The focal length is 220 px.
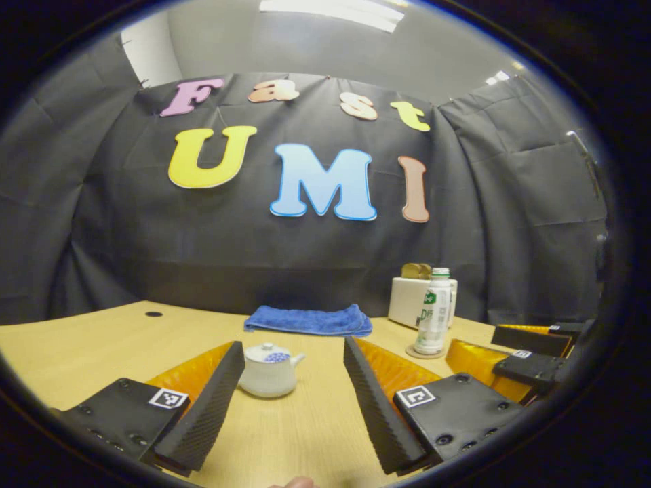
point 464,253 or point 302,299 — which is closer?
point 302,299

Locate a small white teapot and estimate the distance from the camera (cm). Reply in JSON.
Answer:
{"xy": [268, 371], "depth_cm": 23.0}

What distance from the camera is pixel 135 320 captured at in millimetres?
388

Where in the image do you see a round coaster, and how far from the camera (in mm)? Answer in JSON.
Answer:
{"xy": [418, 352], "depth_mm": 403}

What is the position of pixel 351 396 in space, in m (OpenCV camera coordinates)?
(0.052, 0.257, 0.246)

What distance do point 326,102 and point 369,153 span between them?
15.37 inches

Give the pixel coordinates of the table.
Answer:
(79, 346)

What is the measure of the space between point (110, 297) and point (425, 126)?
1.797 metres

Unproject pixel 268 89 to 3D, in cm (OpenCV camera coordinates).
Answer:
(-23.9, -90.5, 80.5)

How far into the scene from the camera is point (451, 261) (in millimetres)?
823

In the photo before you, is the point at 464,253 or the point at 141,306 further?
the point at 464,253

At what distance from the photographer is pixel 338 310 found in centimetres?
73.5

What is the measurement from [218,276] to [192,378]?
2.175 feet

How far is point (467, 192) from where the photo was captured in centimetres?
86.2

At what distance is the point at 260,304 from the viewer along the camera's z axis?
69.2 cm

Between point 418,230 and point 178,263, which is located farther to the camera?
point 418,230

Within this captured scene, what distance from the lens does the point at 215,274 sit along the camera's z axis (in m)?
0.661

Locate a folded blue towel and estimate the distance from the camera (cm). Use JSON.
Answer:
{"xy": [308, 320], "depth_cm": 60.3}

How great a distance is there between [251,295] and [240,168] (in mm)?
529

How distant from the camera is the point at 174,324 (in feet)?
1.504

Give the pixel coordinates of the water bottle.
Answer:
(434, 312)

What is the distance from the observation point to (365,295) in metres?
0.755
